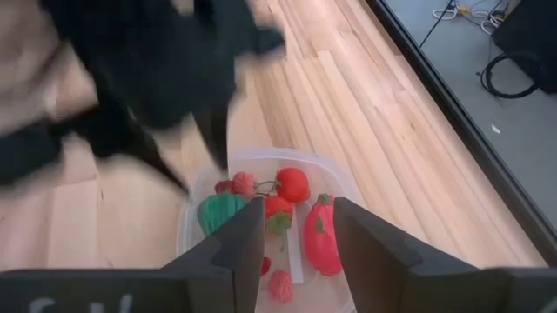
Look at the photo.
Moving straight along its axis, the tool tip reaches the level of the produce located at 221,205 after 13.7 centimeters.
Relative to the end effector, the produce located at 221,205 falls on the left.
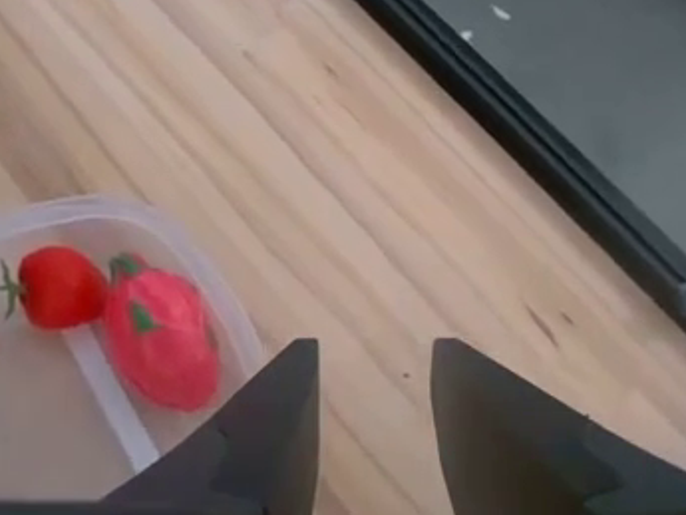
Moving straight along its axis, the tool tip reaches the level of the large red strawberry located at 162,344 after 14.8 centimeters.
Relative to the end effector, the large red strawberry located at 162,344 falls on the left.
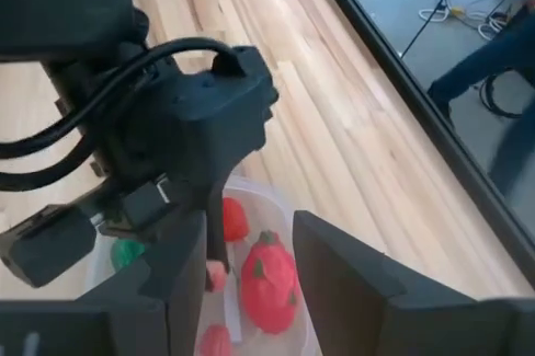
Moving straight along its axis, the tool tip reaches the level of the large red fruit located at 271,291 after 11.6 centimeters.
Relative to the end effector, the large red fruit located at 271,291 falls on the right.
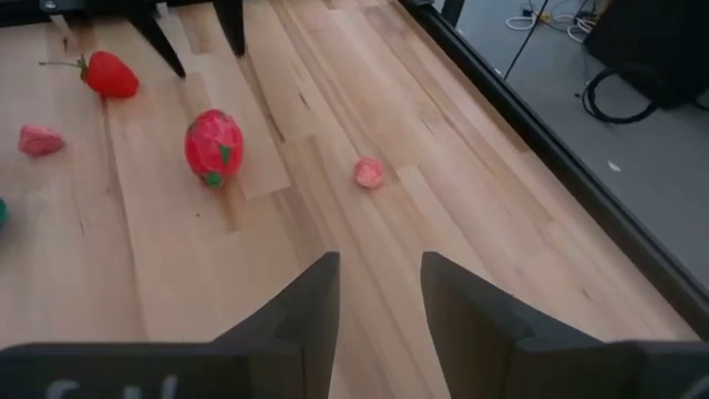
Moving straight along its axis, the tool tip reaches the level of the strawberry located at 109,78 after 26.1 centimeters.
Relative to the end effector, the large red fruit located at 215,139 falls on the left.
